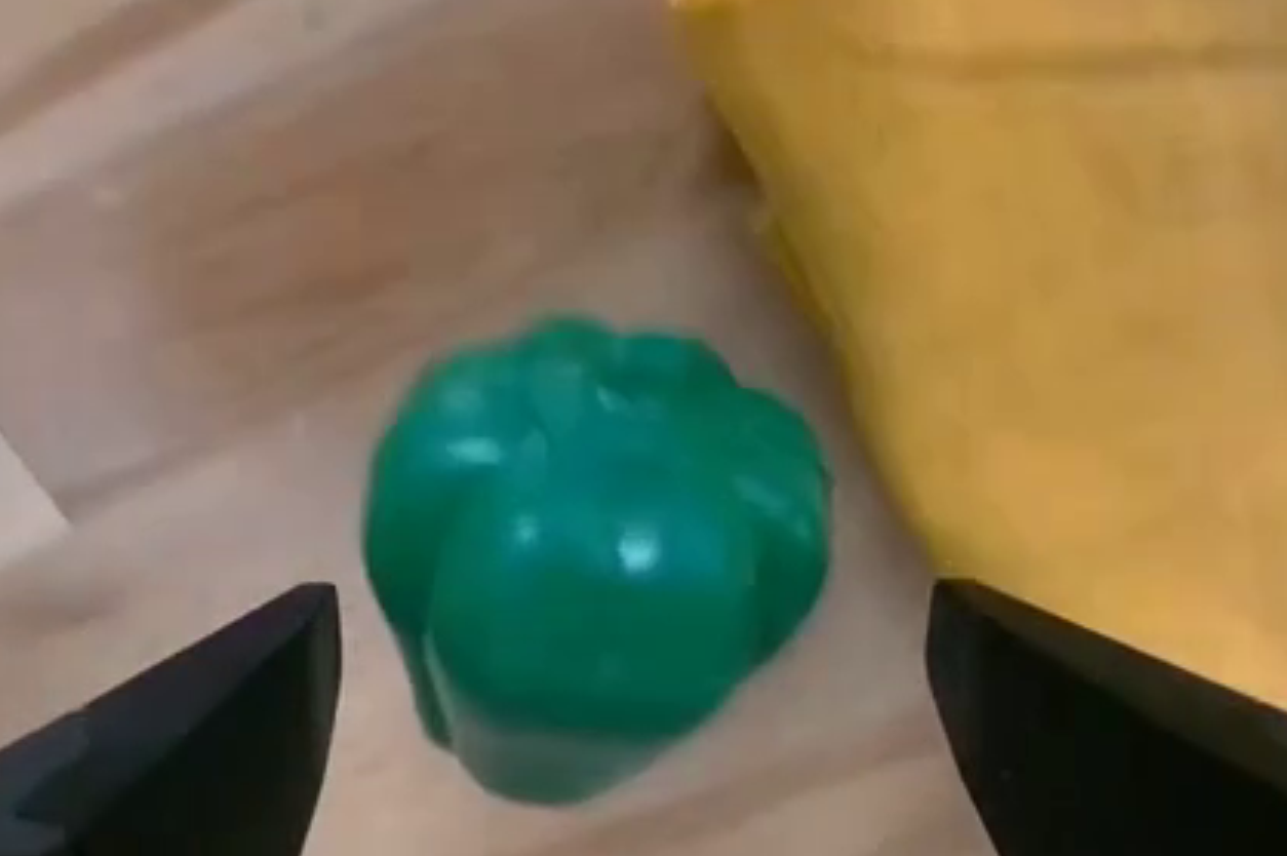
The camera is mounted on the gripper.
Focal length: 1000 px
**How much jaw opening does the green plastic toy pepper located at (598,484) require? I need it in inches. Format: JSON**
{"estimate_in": 1.8}

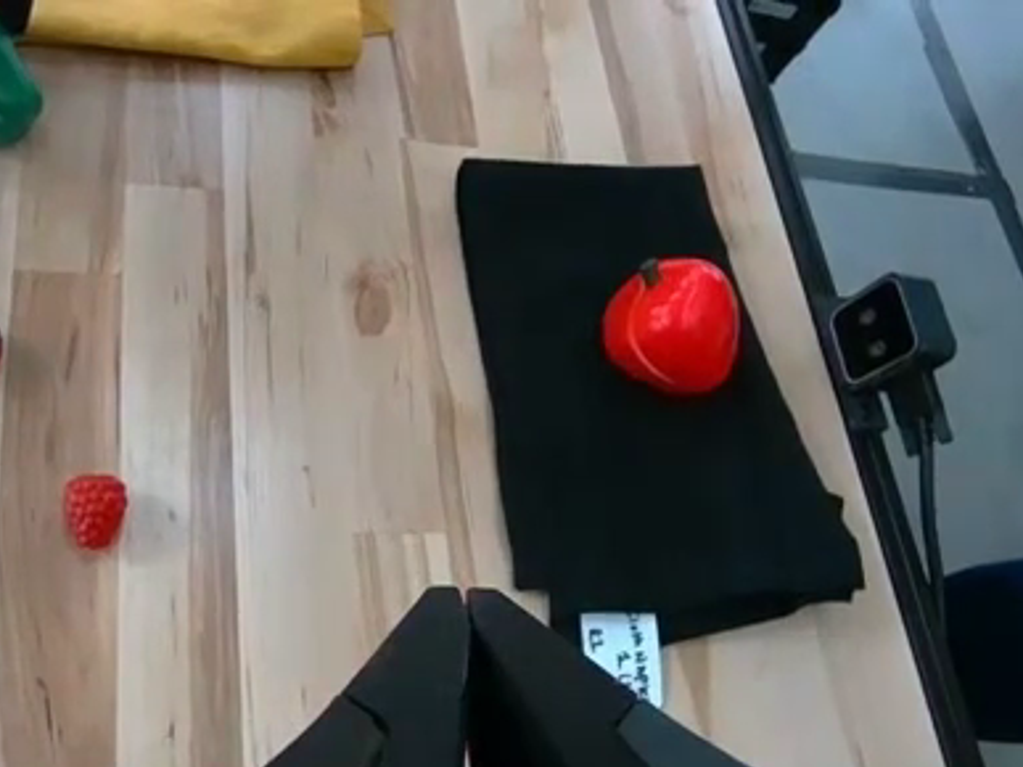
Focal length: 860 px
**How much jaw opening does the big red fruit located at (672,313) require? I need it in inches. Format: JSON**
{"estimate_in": 2.3}

